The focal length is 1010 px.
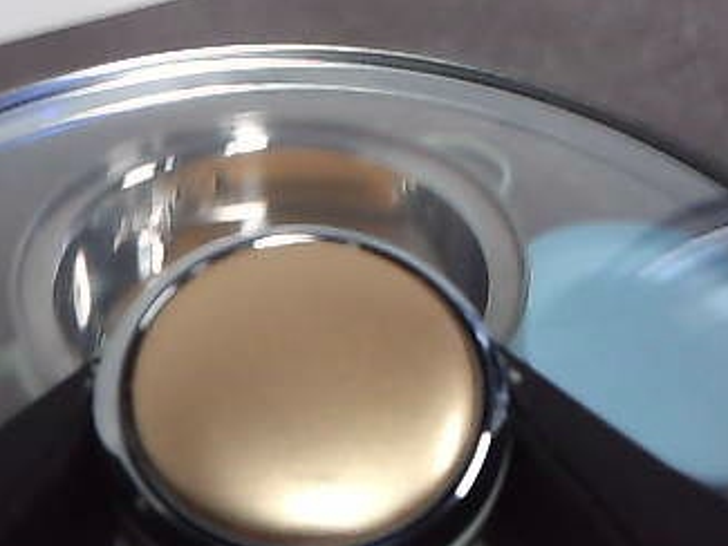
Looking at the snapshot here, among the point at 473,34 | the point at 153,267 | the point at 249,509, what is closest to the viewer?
the point at 249,509

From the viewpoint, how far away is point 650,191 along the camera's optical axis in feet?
0.641

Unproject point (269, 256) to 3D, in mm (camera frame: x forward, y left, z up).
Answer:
(107, 10, 2)

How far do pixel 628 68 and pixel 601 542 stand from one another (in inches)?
31.05

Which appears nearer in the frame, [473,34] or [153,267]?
[153,267]

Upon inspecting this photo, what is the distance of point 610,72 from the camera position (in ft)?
2.709

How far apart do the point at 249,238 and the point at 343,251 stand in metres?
0.010

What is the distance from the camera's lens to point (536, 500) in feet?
0.345

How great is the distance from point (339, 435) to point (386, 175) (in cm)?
10.7

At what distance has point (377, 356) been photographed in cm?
9.8

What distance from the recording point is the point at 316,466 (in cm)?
9.0

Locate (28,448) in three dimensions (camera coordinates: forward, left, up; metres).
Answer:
(0.101, 0.033, -0.017)

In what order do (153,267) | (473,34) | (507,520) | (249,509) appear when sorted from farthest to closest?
(473,34) → (153,267) → (507,520) → (249,509)

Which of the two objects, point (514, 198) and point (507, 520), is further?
point (514, 198)

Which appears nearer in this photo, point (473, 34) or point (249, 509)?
point (249, 509)

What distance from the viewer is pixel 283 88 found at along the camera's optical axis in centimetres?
19.7

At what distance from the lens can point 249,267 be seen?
105 millimetres

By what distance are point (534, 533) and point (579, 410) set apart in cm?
1.5

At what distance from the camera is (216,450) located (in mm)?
91

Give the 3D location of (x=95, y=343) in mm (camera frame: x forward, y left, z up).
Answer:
(173, 46, -12)

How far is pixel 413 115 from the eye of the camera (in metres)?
0.199
